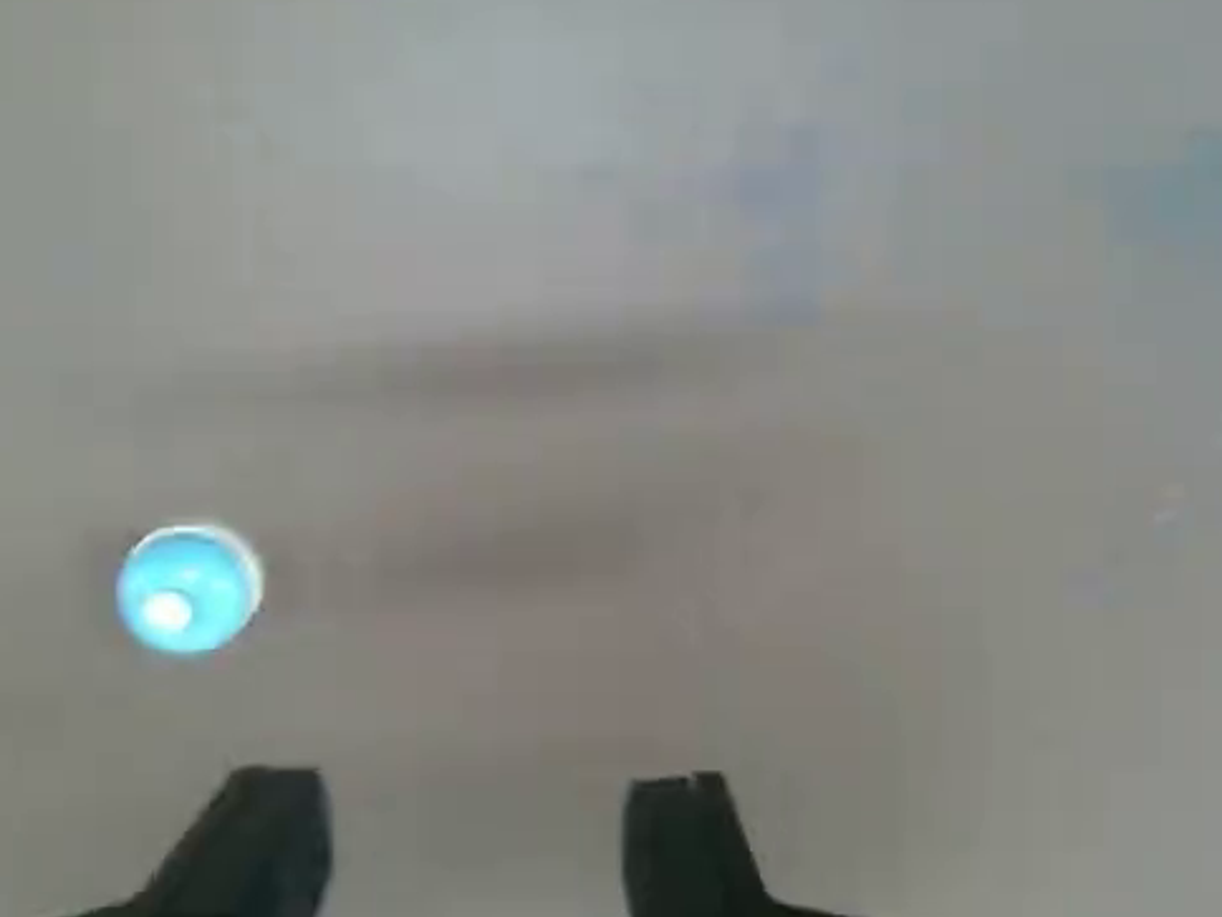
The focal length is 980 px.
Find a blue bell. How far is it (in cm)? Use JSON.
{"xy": [193, 577], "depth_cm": 44.9}
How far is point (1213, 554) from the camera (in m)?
0.494
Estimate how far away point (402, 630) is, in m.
0.493
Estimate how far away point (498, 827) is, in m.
0.528
